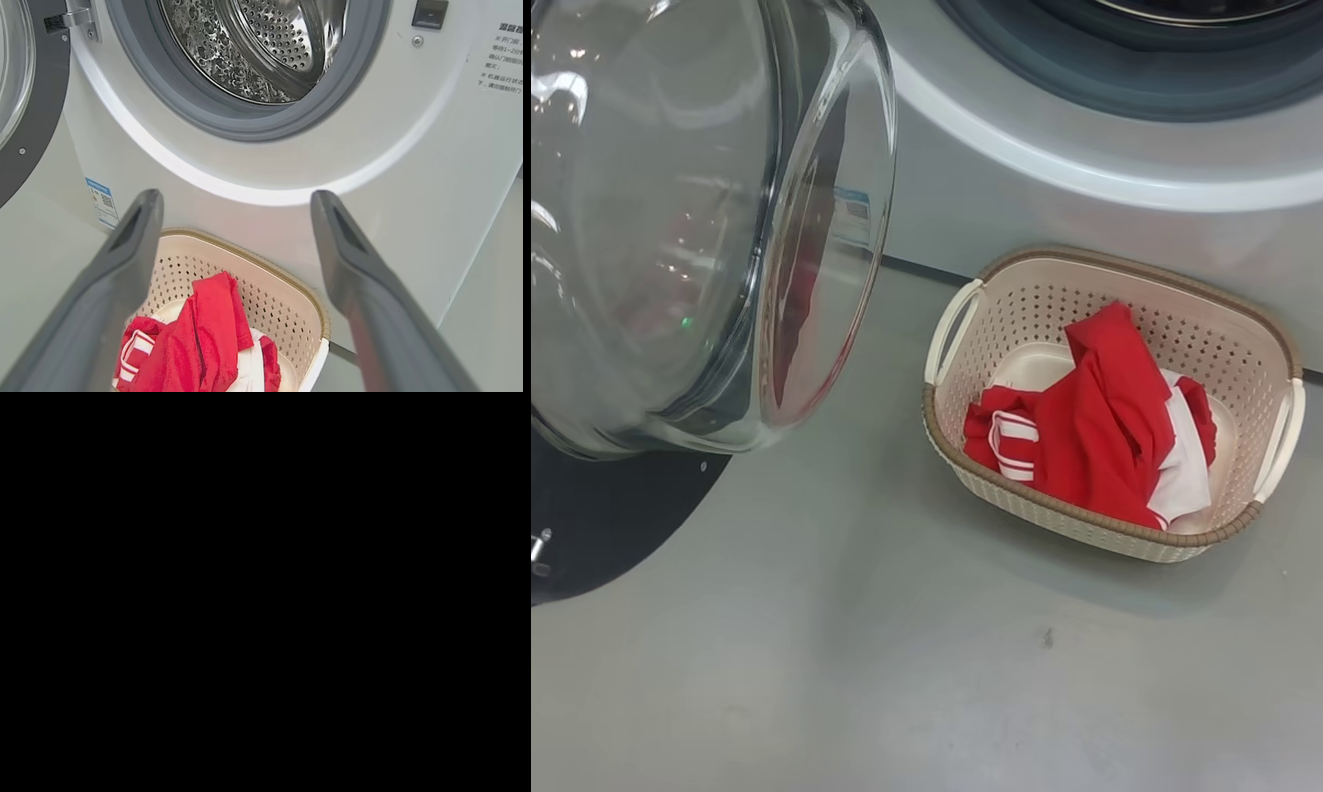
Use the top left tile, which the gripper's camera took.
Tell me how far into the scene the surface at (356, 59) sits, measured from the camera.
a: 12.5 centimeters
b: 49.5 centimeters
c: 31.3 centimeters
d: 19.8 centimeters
c

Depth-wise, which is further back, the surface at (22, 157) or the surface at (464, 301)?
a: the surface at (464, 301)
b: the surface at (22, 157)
a

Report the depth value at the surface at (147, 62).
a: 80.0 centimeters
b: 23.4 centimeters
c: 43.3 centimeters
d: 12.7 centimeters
c

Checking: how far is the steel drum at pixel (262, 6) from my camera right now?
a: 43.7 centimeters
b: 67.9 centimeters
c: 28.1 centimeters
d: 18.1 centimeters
b

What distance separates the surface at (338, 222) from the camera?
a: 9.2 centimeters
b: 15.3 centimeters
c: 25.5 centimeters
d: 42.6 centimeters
a

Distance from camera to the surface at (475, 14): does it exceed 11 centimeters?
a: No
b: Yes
b

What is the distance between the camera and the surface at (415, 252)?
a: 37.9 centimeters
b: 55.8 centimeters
a

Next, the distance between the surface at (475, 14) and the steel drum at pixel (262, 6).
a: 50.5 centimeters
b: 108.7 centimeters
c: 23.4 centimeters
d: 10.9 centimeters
a

